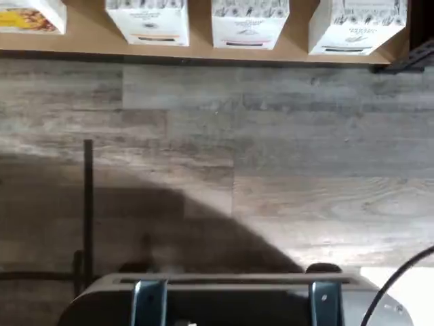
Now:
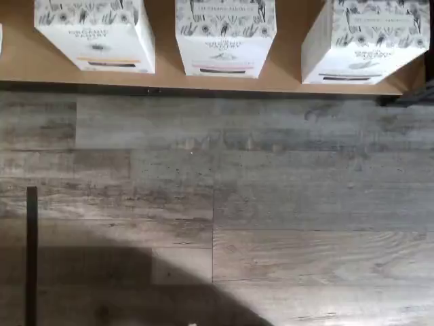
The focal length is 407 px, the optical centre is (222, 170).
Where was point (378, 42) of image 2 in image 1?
[366, 21]
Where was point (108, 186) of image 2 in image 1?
[149, 139]
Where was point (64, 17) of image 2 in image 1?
[128, 3]
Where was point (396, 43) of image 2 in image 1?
[380, 22]
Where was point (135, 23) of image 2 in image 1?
[181, 7]
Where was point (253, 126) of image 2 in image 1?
[267, 91]
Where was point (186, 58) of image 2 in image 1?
[216, 34]
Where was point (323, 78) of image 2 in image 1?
[325, 49]
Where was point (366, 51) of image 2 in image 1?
[358, 28]
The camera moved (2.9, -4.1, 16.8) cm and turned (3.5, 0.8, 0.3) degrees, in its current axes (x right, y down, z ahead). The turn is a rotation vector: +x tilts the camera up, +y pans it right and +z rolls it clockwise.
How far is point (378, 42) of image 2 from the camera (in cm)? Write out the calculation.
Match in image 1: (366, 21)
Lens distortion: small
Without the rotation = (366, 21) rotated by (-3.5, -0.8, -0.3) degrees = (356, 49)
Shift in x = 356 - 378 = -22 px
Pixels from centre = 356 - 222 = 134 px
Depth = (focal length · move right - pixels from centre · move ahead) / shift = (407 · 2.9 - 134 · 16.8) / (-22) = (1180.3 - 2251.2) / (-22) = -1070.9 / (-22) = 48.7 cm
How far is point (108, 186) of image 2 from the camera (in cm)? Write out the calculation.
Match in image 1: (149, 139)
Lens distortion: small
Without the rotation = (149, 139) rotated by (-3.5, -0.8, -0.3) degrees = (143, 164)
Shift in x = 143 - 108 = 35 px
Pixels from centre = 143 - 222 = -79 px
Depth = (focal length · move right - pixels from centre · move ahead) / shift = (407 · 2.9 - (-79) · 16.8) / 35 = (1180.3 - (-1327.2)) / 35 = 2507.5 / 35 = 71.6 cm
